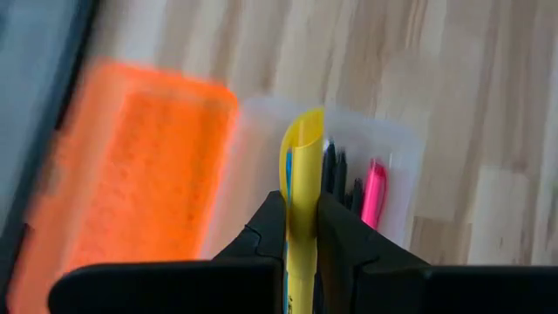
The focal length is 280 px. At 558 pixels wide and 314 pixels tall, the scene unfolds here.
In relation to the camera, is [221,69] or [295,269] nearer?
[295,269]

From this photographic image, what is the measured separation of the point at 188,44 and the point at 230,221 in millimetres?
169

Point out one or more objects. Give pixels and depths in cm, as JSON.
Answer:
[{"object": "yellow marker", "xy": [301, 174], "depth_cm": 9.4}]

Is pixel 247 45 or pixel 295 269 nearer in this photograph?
pixel 295 269

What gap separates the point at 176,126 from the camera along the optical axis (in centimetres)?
25.0

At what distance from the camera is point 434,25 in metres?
0.243

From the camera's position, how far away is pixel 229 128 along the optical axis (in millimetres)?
240

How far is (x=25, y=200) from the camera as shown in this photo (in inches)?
9.53

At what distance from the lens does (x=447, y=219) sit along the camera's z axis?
0.221 m

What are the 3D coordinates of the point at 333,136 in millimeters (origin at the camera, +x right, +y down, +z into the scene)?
(43, -19, 231)

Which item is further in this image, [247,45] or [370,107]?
[247,45]

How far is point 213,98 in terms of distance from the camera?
0.761 feet

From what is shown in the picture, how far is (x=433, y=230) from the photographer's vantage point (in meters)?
0.221

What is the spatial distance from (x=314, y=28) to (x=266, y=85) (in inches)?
2.69

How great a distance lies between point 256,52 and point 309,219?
0.668 ft

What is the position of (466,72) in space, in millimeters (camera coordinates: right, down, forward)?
(156, -73, 235)

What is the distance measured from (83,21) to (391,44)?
289 mm

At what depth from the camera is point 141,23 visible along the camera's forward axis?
274mm
